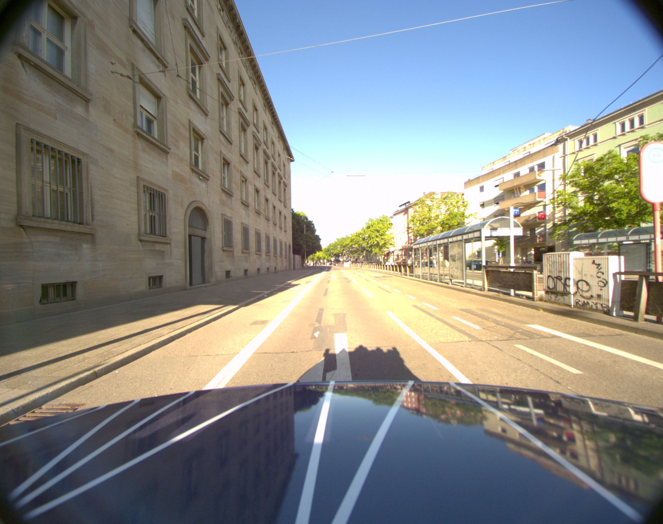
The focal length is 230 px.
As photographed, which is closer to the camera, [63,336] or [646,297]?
[646,297]

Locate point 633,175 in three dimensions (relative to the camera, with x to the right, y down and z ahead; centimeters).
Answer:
(2508, -744, 1939)

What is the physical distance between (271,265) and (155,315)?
794 inches

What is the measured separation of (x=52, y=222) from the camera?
6395 millimetres

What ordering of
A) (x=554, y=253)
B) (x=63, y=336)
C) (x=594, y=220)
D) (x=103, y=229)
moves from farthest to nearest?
(x=554, y=253) > (x=594, y=220) > (x=103, y=229) > (x=63, y=336)

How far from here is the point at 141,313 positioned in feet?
24.1

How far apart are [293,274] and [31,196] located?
2232 cm

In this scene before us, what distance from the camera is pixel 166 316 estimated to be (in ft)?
23.3

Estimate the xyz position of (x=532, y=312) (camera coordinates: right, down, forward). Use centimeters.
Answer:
(566, 137, 660)

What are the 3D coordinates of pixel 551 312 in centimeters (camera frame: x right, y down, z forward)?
(593, 130, 632)

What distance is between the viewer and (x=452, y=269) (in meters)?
11.9

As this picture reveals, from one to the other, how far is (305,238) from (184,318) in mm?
47146

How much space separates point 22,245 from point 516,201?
43308mm

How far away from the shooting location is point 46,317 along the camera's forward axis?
237 inches

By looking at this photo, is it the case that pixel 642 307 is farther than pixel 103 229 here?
No

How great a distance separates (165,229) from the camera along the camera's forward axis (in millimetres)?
10229

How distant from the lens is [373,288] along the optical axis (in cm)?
1389

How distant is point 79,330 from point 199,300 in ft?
13.7

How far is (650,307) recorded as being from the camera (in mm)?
4578

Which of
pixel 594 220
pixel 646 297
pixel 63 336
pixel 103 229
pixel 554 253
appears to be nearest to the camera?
pixel 646 297

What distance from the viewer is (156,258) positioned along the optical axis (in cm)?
978

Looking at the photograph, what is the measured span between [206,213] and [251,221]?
7.51 m

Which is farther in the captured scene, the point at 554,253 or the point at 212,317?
the point at 554,253
